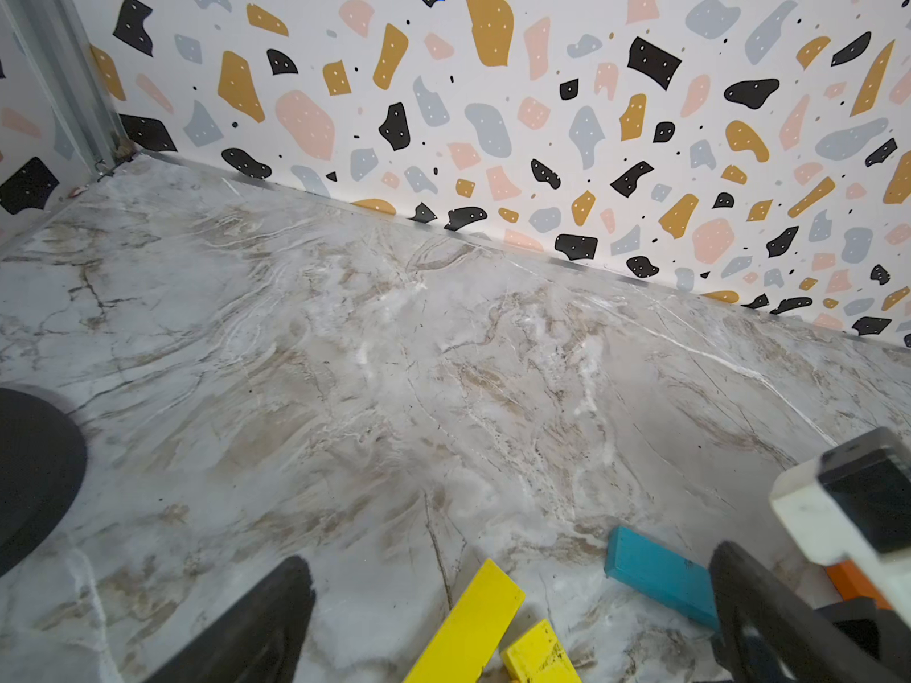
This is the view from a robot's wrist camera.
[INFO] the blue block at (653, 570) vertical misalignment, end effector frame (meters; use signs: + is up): -0.147
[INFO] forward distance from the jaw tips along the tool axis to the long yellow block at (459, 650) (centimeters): 5.3
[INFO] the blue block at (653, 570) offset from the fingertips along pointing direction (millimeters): 105
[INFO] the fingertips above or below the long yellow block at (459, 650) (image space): above
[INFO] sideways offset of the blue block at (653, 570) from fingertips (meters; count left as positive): -0.104
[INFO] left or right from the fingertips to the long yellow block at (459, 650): left
